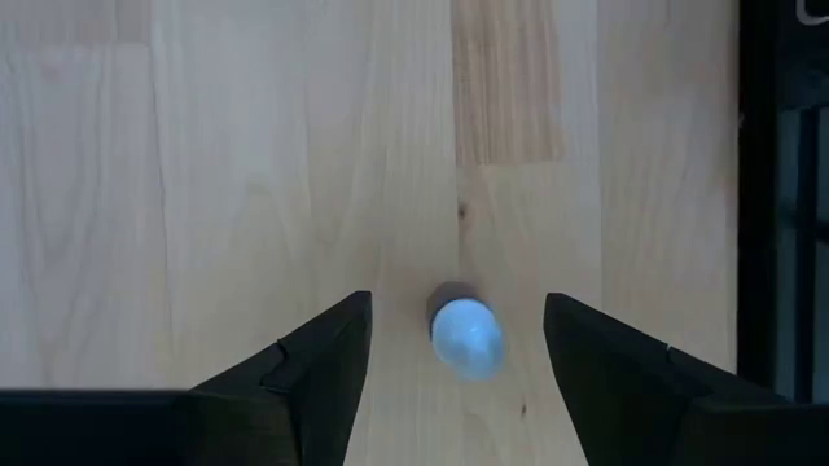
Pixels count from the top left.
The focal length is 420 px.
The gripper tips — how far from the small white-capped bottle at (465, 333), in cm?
1.0 cm.
